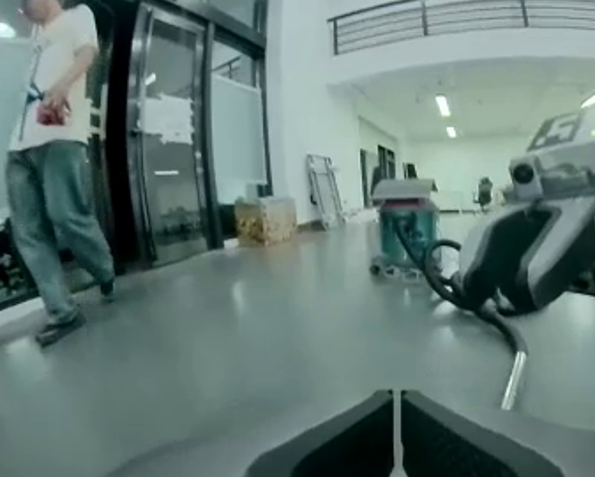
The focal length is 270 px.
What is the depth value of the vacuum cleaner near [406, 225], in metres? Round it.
1.17 m.
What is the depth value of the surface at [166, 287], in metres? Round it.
1.72 m.
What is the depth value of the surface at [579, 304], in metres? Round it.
0.56 m.
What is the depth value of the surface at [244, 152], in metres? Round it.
3.37 m.
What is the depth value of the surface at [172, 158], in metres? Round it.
2.61 m.
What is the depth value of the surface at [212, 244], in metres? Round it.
2.97 m.
